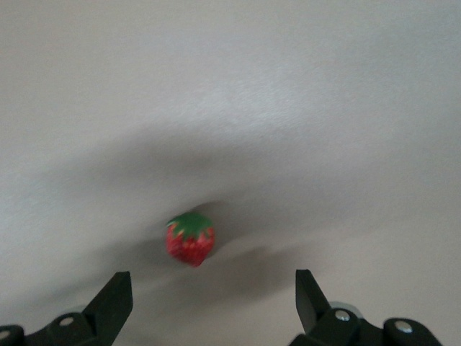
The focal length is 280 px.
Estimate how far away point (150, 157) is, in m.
0.18
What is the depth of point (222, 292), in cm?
20.0
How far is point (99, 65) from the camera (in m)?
0.17
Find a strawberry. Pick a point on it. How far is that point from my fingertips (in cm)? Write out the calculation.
Where the fingertips would meet: at (213, 275), depth: about 16.4 cm
Strawberry: at (191, 238), depth: about 17.3 cm
Ahead = object depth - fingertip depth = 17.3 - 16.4 = 0.9 cm
Right of the fingertips: about -1.5 cm
Down from the fingertips: about -1.9 cm
Distance = sqrt(ahead^2 + right^2 + down^2) = sqrt(0.9^2 + (-1.5)^2 + (-1.9)^2) = 2.6 cm
